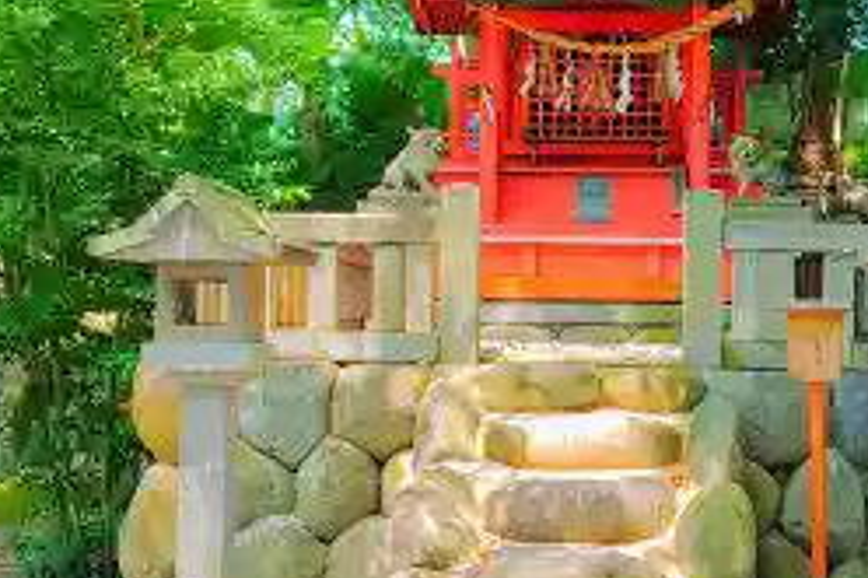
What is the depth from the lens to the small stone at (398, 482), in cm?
839.1
